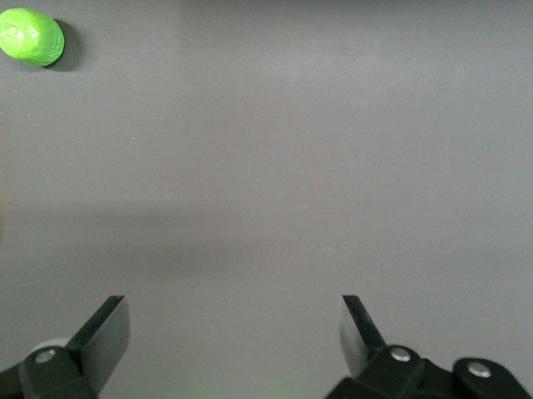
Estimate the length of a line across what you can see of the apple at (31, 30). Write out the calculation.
Real size ≈ 6.9 cm
Endpoints: (21, 60), (38, 12)
Size in the image = sqrt((38 - 21)^2 + (60 - 12)^2) = 51 px
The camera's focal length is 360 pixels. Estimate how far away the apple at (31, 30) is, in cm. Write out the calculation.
Depth = focal length * real size / size in the image = 360 * 6.9 / 51 = 48.7 cm
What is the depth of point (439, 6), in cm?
52.4
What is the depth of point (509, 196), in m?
0.581
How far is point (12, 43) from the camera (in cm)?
46.9
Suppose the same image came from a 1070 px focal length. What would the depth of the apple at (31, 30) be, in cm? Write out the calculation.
Depth = focal length * real size / size in the image = 1070 * 6.9 / 51 = 144.8 cm
